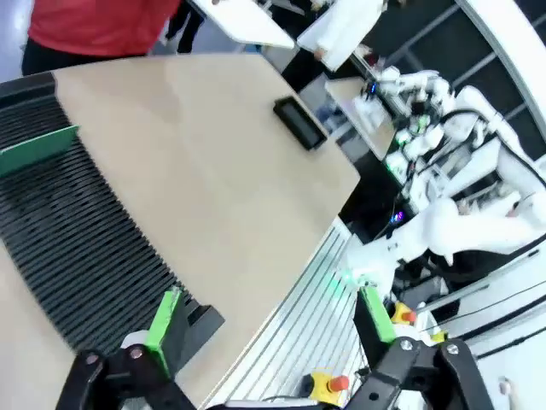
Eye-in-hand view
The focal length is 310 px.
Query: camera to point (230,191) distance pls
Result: Approximately 0.59m.
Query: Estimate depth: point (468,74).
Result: Approximately 3.64m.
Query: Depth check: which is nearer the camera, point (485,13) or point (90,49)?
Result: Point (90,49).
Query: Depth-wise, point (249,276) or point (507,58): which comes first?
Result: Point (249,276).
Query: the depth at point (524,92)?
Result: Approximately 3.22m.
